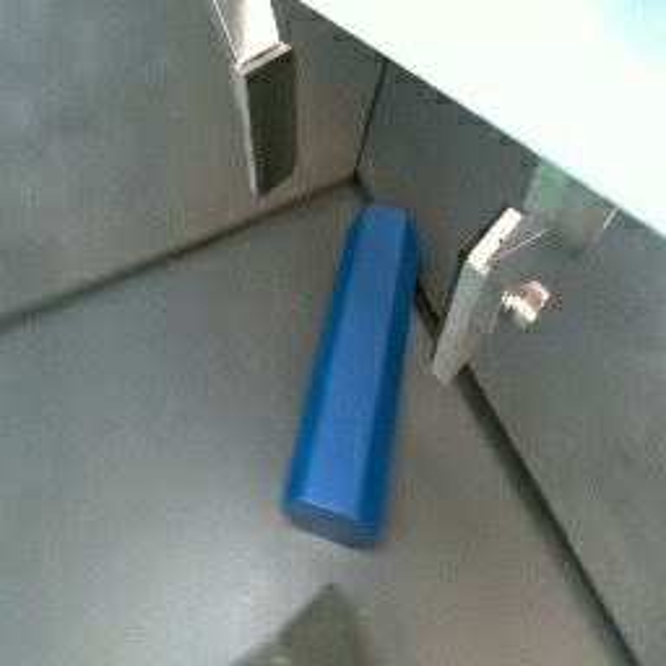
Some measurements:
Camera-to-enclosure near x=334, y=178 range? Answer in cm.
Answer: 32.5
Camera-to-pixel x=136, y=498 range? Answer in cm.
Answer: 22.9
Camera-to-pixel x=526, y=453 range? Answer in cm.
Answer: 22.7
